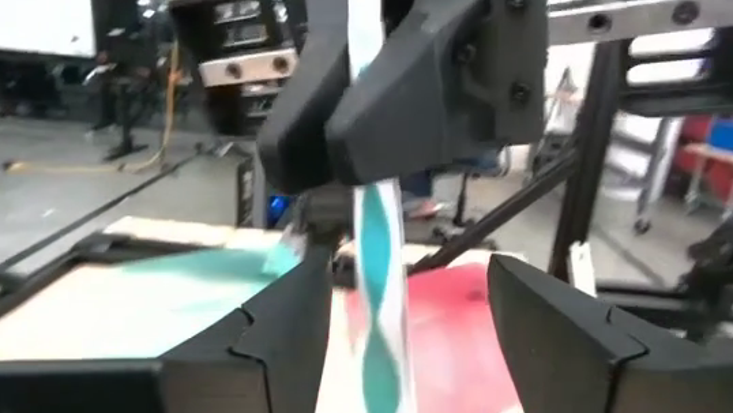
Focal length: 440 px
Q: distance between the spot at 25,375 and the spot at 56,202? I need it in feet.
A string stretched from the spot at 25,375 to the spot at 56,202 would measure 12.3 ft.

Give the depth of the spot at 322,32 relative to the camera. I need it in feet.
From where the picture was taken, the spot at 322,32 is about 0.4 ft away.

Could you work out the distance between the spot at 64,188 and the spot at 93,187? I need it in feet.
The vector from the spot at 64,188 to the spot at 93,187 has a length of 0.6 ft.

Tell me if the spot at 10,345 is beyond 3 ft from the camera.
No.

